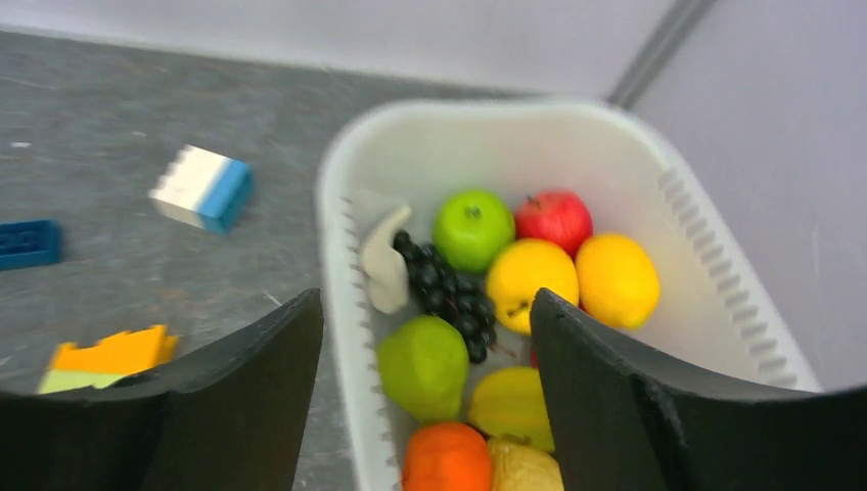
If this photo were flipped top to bottom, would the red apple at (x=554, y=219) appear to the right or left of the green pear at (x=423, y=366)?

Right.

Using only one horizontal arrow key, which one, left or right, walks a crosshair from the red apple at (x=554, y=219) onto the green pear at (x=423, y=366)?

Left.

